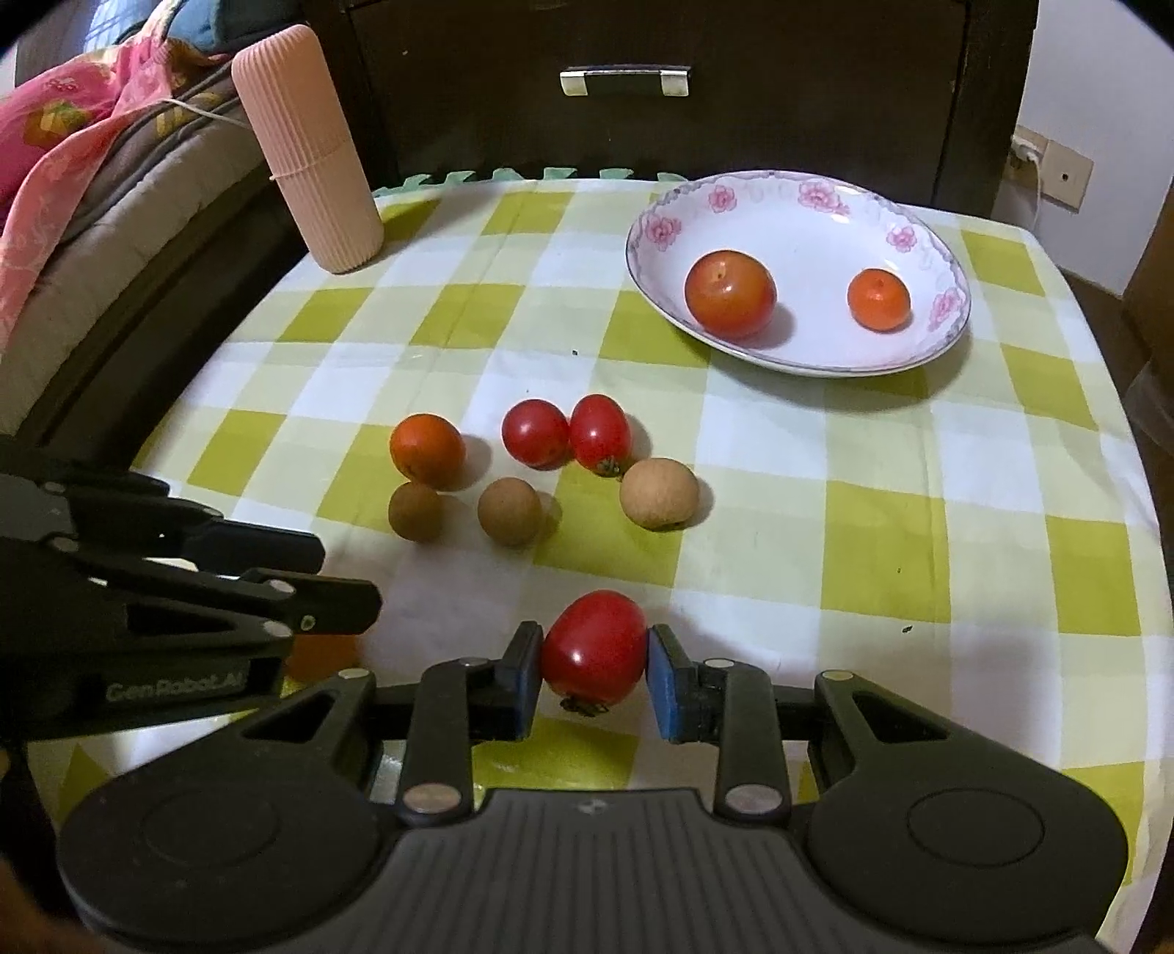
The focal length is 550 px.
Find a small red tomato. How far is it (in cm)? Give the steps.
Pixel: (601, 435)
Edge pixels: (600, 395), (600, 475)
Size in pixels = 475 - 395 = 80 px
Physical size ≈ 3.3 cm
Distance from the camera = focal length · physical size / size in pixels = 550 · 3.3 / 80 = 22.7 cm
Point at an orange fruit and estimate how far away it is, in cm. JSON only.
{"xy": [878, 296], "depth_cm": 22.5}
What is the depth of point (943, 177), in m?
0.27
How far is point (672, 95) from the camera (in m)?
0.28
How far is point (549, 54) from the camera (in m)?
0.29
